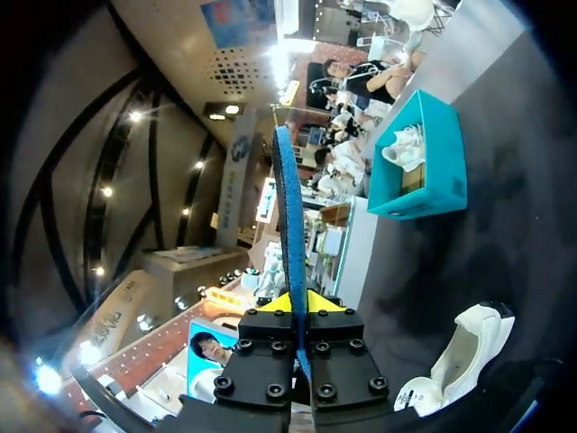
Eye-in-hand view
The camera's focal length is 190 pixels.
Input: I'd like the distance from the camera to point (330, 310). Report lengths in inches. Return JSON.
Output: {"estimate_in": 3.5}
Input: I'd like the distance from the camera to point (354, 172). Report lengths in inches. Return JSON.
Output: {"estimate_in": 86.8}
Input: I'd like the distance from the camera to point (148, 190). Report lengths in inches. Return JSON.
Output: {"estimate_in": 167.4}
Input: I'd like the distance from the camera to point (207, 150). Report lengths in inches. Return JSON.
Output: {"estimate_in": 249.9}
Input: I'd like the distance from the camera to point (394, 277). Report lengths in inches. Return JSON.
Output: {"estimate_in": 23.8}
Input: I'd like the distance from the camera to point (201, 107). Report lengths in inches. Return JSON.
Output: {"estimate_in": 216.7}
